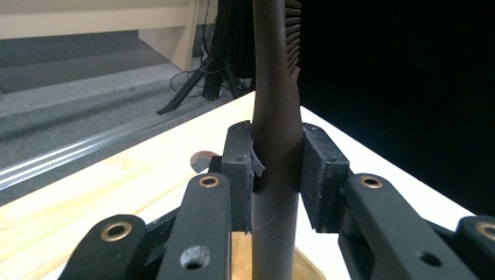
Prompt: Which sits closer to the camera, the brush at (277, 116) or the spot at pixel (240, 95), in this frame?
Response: brush at (277, 116)

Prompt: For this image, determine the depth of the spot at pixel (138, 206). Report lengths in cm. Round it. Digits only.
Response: 29

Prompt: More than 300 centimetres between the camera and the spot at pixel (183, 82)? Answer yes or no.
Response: No

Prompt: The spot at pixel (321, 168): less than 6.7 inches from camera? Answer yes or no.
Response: Yes

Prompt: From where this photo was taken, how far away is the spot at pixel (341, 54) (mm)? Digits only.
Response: 1103

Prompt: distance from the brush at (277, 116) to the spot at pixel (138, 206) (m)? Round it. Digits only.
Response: 0.26

